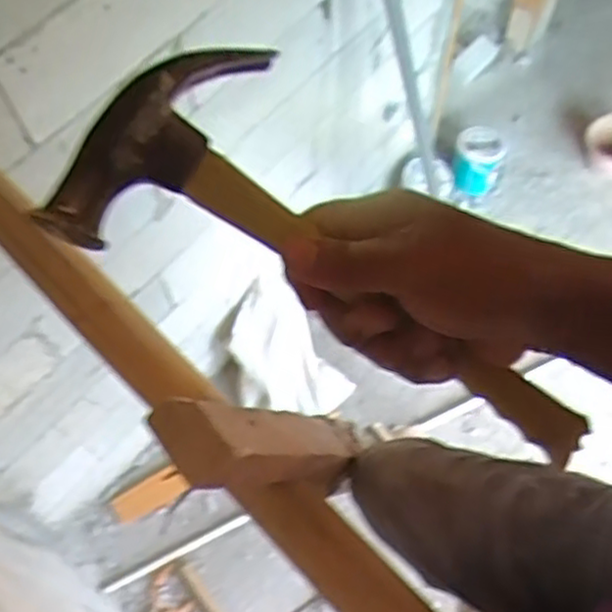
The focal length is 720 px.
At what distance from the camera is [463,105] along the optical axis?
7.996 ft

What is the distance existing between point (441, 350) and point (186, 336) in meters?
1.594

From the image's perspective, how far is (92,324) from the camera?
73.2 cm

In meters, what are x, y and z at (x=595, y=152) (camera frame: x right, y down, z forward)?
(0.931, -0.494, 2.286)

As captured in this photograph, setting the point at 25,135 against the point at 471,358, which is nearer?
the point at 471,358

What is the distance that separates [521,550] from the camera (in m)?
0.552

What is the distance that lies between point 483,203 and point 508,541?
1896 millimetres

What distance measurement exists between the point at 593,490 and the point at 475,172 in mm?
1871

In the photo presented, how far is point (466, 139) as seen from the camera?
2259mm

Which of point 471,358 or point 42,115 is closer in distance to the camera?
point 471,358

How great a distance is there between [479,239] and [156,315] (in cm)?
153.4

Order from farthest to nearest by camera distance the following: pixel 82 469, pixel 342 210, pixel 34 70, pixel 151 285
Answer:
pixel 82 469 > pixel 151 285 > pixel 34 70 > pixel 342 210

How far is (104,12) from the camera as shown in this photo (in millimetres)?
1048

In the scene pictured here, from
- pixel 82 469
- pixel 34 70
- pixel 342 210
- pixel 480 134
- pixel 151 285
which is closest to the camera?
pixel 342 210

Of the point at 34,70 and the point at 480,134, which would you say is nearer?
the point at 34,70

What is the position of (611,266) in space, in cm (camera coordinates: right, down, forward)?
(14.0, -1.8, 32.6)

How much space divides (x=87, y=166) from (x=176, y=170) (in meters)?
0.035

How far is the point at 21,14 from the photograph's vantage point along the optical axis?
941 millimetres

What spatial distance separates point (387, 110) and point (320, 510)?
170.9 cm

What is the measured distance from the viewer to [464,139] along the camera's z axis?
89.05 inches

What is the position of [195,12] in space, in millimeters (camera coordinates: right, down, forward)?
(-185, -492, 1201)

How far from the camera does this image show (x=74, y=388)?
5.427 ft

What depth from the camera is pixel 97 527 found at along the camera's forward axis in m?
2.021
